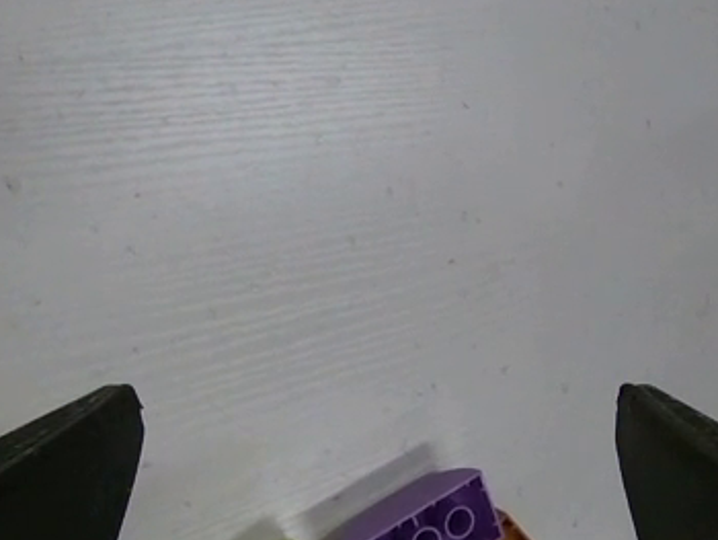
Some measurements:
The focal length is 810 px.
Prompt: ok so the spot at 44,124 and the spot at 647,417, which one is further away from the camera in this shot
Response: the spot at 44,124

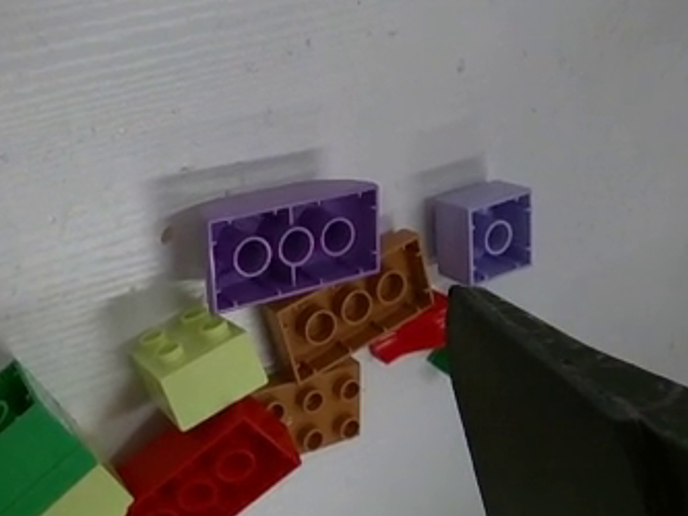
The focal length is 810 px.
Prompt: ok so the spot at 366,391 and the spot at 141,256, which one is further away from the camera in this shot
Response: the spot at 366,391

